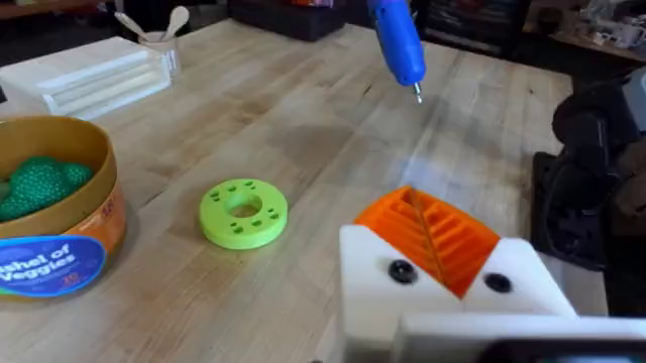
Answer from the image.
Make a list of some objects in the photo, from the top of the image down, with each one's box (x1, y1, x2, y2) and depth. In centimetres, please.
1. black box: [227, 0, 345, 41], 79.7 cm
2. wooden spoon: [159, 6, 190, 42], 59.0 cm
3. wooden spoon: [114, 12, 154, 42], 55.6 cm
4. clear plastic cup: [138, 31, 181, 79], 60.2 cm
5. brown plastic bucket: [0, 116, 126, 262], 27.6 cm
6. green mesh ball: [0, 156, 92, 221], 25.6 cm
7. lime green plastic ring: [199, 178, 288, 249], 37.8 cm

